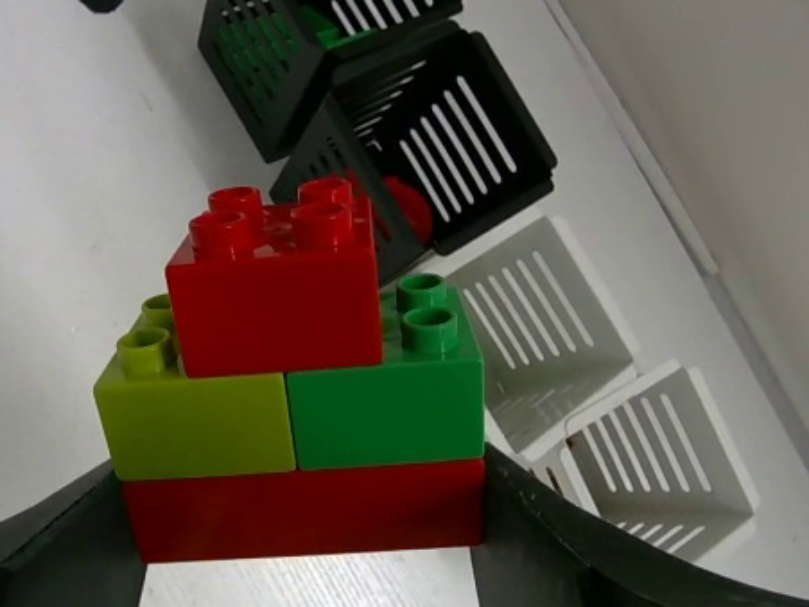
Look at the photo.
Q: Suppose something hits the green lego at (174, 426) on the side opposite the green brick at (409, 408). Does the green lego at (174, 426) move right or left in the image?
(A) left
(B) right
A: B
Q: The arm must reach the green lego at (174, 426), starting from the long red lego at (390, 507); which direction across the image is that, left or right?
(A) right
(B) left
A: B
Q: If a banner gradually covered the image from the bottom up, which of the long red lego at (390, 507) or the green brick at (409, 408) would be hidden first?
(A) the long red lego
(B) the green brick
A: A
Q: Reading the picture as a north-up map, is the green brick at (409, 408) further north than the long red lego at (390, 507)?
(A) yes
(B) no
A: A
